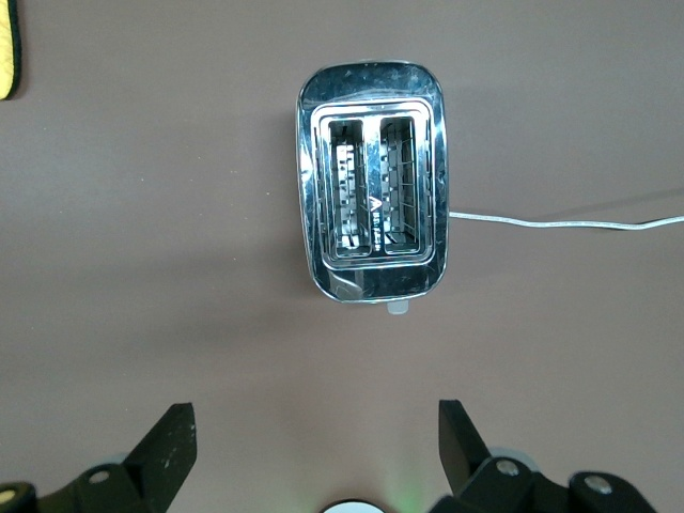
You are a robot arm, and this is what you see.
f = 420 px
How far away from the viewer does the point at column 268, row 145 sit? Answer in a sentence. The camera depth at the point at column 268, row 145 is 589 millimeters.
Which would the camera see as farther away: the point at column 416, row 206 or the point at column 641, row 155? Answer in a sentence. From the camera's viewpoint, the farther of the point at column 416, row 206 and the point at column 641, row 155 is the point at column 641, row 155.
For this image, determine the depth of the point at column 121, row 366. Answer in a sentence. The point at column 121, row 366 has a depth from the camera of 645 millimeters.
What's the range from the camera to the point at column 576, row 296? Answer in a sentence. In camera coordinates, the point at column 576, row 296 has a depth of 641 millimeters.
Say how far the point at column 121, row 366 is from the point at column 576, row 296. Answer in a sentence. Between the point at column 121, row 366 and the point at column 576, row 296, the distance is 721 millimeters.
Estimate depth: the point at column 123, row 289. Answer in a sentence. The distance from the camera to the point at column 123, row 289 is 622 millimeters.
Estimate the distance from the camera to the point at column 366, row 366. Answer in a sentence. The distance between the lens and the point at column 366, row 366 is 655 millimeters.
